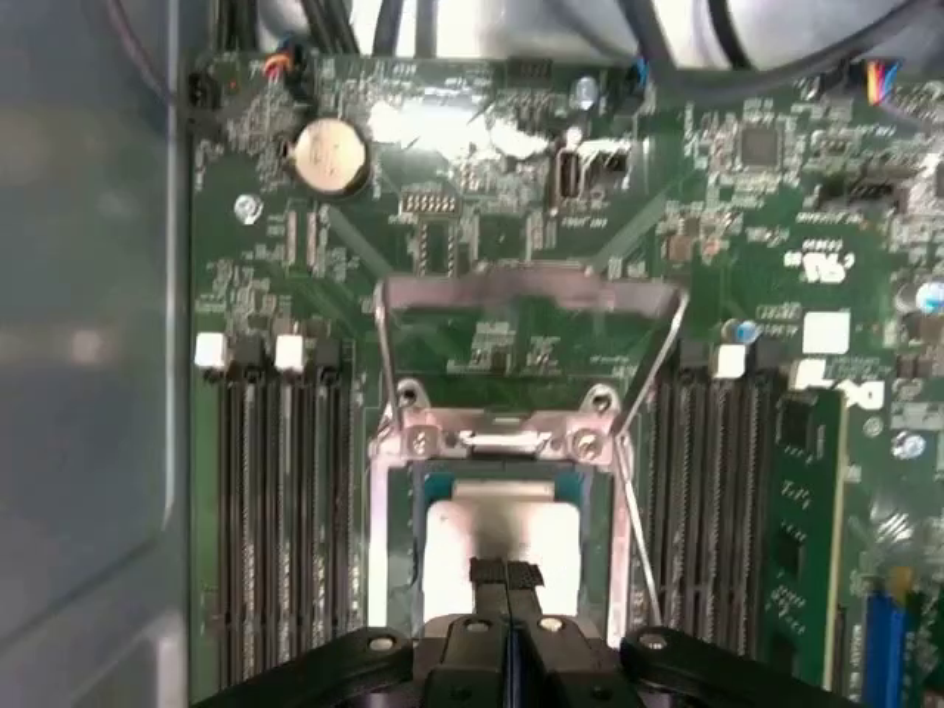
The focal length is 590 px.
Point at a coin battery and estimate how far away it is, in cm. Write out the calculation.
Pixel: (331, 155)
Endpoints: (329, 118), (329, 195)
Span in pixels = 195 - 118 = 77 px
Actual span: about 2.1 cm
Depth = focal length * actual span / span in pixels = 590 * 2.1 / 77 = 16.1 cm
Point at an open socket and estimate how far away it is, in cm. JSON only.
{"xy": [381, 528], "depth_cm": 17.0}
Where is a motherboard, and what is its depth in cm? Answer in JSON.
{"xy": [444, 124], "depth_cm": 16.7}
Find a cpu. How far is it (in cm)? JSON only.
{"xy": [493, 527], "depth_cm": 16.4}
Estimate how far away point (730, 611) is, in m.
0.172
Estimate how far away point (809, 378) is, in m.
0.153
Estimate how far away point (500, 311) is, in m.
0.169
